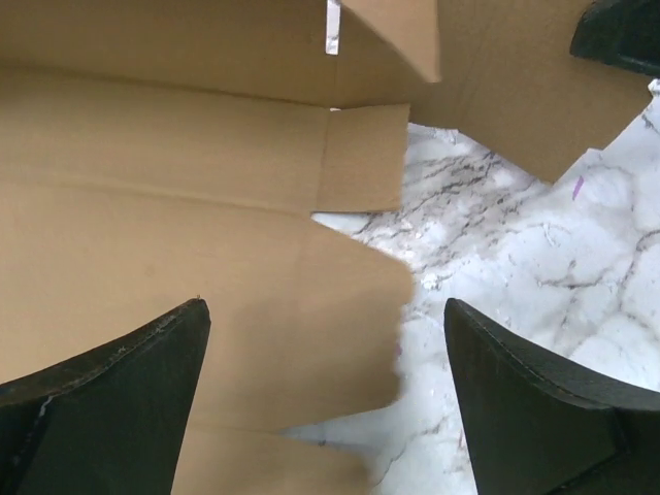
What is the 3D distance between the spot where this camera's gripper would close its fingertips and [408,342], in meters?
0.057

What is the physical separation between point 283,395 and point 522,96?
0.149 metres

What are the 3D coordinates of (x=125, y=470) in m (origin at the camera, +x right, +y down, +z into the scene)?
(-0.043, 0.047, 0.094)

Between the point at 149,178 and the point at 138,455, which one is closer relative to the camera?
the point at 138,455

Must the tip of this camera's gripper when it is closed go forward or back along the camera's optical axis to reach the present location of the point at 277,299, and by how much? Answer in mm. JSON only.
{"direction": "forward", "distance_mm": 41}

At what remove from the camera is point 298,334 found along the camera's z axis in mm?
188

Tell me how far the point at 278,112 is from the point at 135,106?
0.064 metres

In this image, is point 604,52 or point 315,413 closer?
point 604,52

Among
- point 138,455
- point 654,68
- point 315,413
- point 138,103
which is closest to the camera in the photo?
point 138,455

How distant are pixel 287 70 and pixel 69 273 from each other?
0.125 m

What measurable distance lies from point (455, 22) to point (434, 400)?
0.144 m

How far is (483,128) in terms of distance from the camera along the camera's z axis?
0.189 meters

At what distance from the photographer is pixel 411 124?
0.206m

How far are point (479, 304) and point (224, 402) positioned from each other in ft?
0.377

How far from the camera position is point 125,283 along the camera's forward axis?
0.191 meters

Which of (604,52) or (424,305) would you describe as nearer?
(604,52)

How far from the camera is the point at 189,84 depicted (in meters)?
0.201

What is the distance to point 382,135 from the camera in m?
0.196

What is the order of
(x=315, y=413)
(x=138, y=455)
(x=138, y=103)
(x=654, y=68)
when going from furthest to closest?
(x=138, y=103) > (x=315, y=413) > (x=654, y=68) > (x=138, y=455)

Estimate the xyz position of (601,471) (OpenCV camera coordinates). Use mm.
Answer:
(37, 31, 59)

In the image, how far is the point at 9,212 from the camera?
7.69 inches

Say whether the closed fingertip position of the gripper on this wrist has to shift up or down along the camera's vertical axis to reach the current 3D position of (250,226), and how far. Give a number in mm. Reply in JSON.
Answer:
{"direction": "up", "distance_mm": 30}

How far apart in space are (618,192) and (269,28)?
0.169 metres

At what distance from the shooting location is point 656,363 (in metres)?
0.188

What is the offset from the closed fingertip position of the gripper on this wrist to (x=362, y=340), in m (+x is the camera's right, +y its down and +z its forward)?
(0.015, 0.019, 0.039)

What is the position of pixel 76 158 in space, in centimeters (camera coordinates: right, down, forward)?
(-11.1, -3.9, 20.0)

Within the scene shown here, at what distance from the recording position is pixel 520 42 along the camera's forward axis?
144mm
